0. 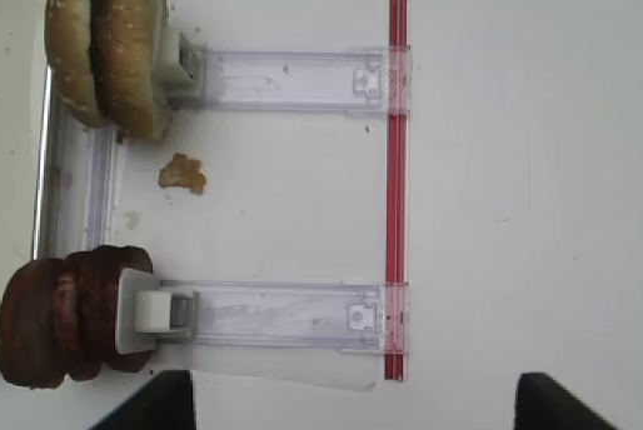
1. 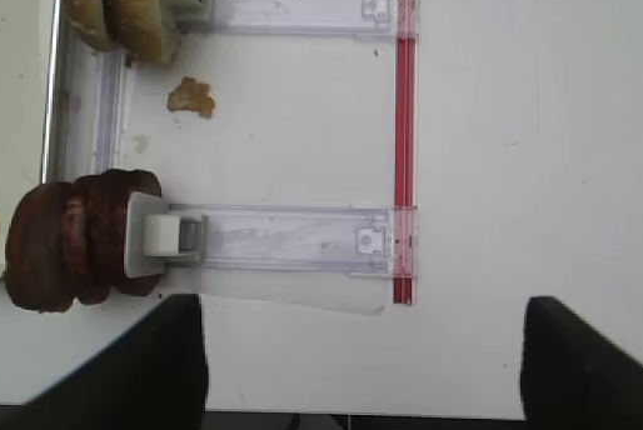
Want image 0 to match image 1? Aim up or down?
Down.

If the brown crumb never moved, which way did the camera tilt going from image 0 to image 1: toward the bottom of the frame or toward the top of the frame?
Toward the bottom of the frame.

